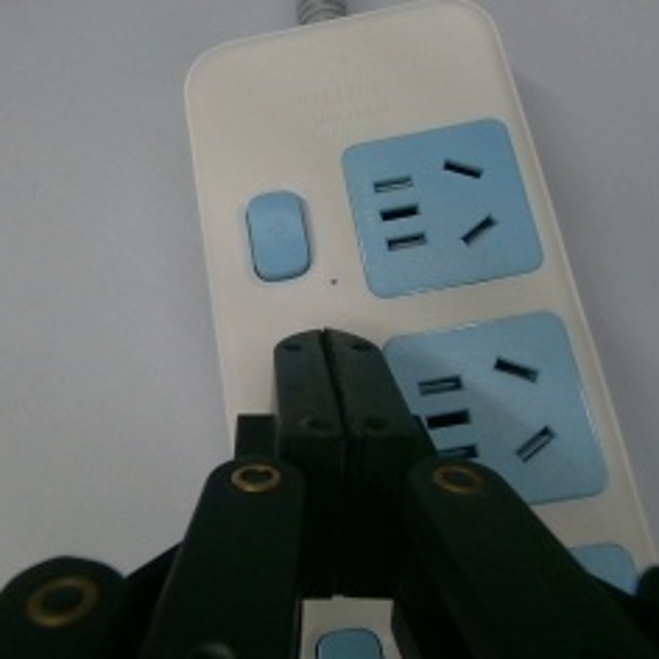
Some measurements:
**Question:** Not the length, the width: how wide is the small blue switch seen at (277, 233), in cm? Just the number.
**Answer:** 1.1

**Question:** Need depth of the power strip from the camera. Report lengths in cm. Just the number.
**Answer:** 12.1

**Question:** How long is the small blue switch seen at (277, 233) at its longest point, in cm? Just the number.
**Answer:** 1.8

